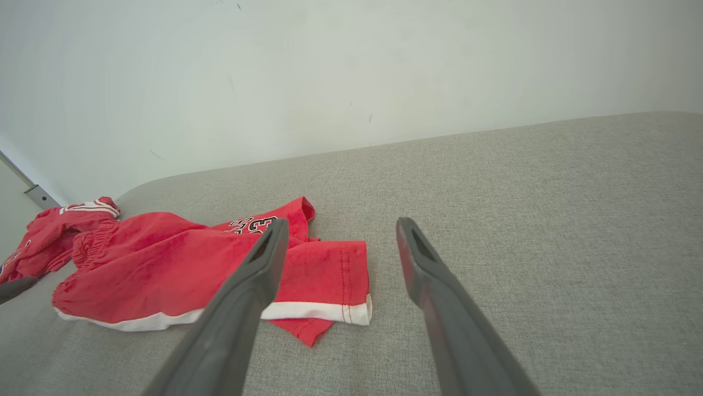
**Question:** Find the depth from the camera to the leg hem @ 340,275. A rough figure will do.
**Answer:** around 190 millimeters

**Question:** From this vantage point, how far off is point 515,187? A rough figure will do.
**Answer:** around 261 millimeters

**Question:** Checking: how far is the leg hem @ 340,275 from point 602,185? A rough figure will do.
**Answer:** around 253 millimeters

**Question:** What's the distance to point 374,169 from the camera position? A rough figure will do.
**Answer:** around 353 millimeters

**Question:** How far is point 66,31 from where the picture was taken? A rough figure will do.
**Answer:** around 524 millimeters

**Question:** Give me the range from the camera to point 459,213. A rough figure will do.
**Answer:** around 249 millimeters

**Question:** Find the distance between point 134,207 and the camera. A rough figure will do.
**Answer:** around 459 millimeters

